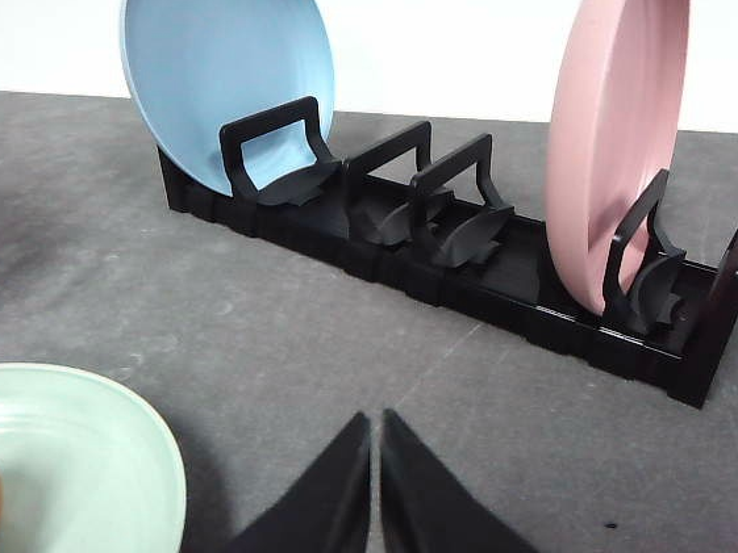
Which has the larger distance to the camera, the plate rack @ (492, 269) or the spot at (359, 16)? Use a full sentence. -> Of the plate rack @ (492, 269) and the spot at (359, 16), the camera is farther from the spot at (359, 16).
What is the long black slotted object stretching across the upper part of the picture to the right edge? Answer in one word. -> Rack
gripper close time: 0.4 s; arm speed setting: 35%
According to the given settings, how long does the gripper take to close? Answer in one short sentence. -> The gripper takes 0.4 s to close.
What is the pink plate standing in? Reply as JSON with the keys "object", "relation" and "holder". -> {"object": "pink plate", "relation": "in", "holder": "black rack"}
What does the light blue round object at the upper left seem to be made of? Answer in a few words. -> Smooth, hard plastic
